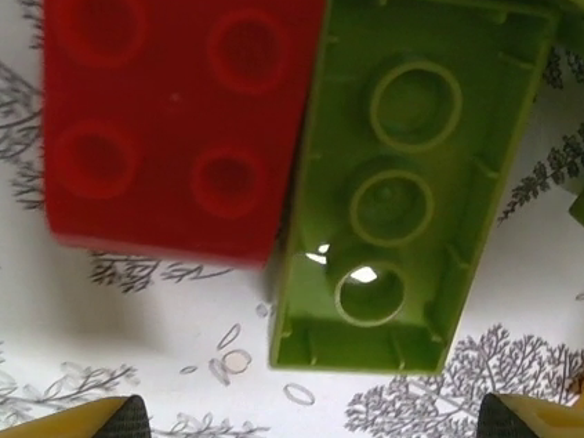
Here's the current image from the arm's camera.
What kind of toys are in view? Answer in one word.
Bricks
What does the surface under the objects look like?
It is a white surface printed with dark sketches of leafy branches.
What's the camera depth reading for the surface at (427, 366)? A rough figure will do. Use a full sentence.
Measured from the camera, the surface at (427, 366) is 99 mm away.
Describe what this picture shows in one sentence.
A red toy brick with round studs sits beside an upturned green brick on a white surface with a plant pattern, with the tips of a gripper at the bottom edge.
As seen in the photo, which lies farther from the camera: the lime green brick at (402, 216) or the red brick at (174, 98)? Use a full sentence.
When the lime green brick at (402, 216) and the red brick at (174, 98) are compared by camera distance, the farther is the lime green brick.
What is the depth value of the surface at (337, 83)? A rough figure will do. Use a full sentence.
The distance from the camera to the surface at (337, 83) is 76 mm.
